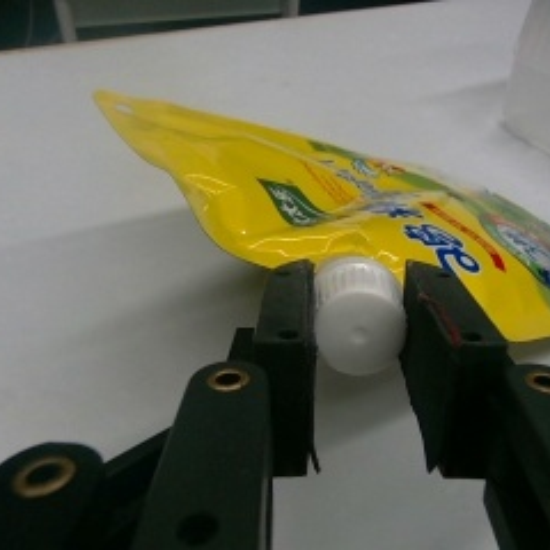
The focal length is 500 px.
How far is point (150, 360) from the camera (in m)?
0.197
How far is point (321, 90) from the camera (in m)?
0.381
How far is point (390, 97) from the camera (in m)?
0.383
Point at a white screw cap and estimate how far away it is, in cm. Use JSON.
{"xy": [360, 321], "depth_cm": 9.6}
